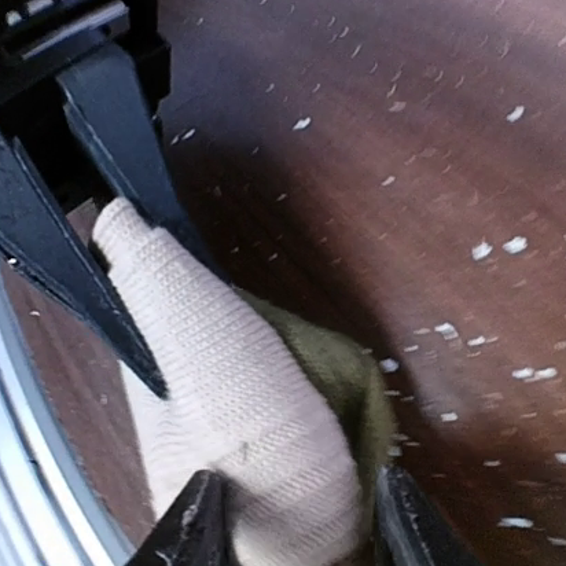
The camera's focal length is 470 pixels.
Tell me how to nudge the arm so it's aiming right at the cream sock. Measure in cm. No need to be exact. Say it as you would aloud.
One centimetre to the left, two centimetres up.
